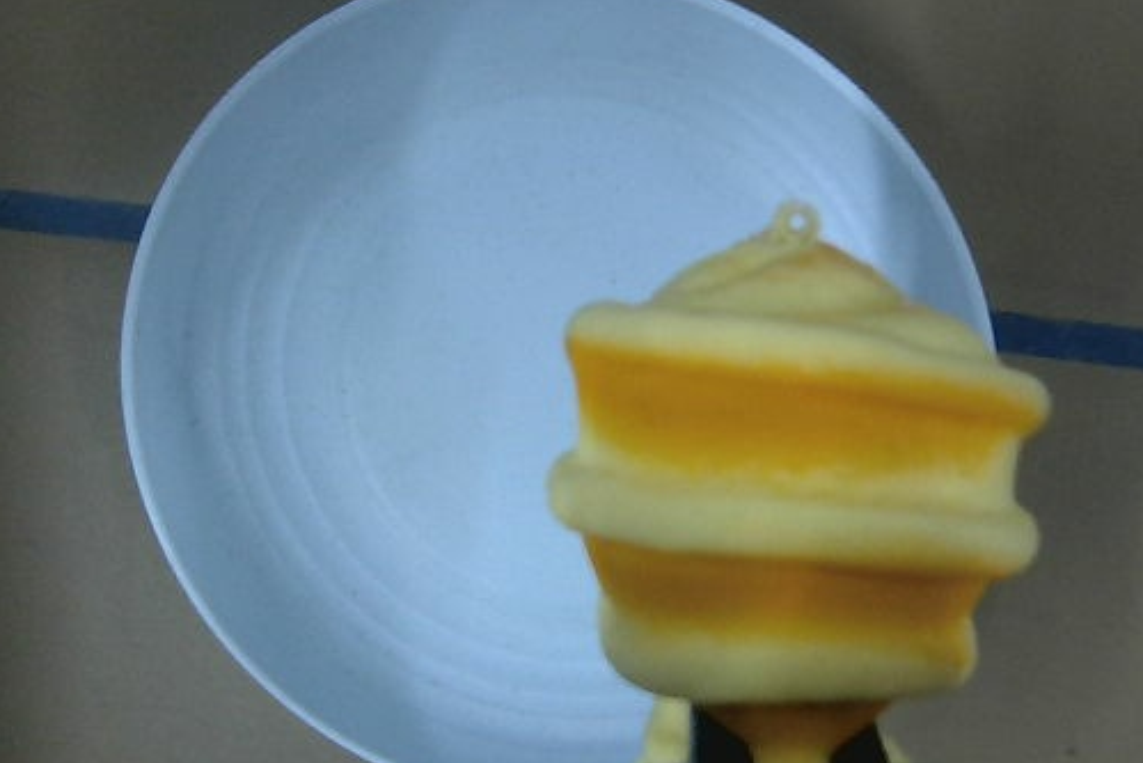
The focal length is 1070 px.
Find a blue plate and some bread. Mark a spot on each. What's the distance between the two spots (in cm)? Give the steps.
Blue plate: at (392, 436), depth ≈ 27.0 cm
Bread: at (793, 477), depth ≈ 13.1 cm
Difference in the image plane ≈ 8.9 cm
Depth difference = 27.0 - 13.1 = 13.9 cm
Straight-line distance = sqrt(difference in the image plane^2 + depth difference^2) = sqrt(8.9^2 + 13.9^2) = 16.5 cm
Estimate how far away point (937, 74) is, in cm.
24.7
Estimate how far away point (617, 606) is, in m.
0.14
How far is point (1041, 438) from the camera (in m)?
0.26
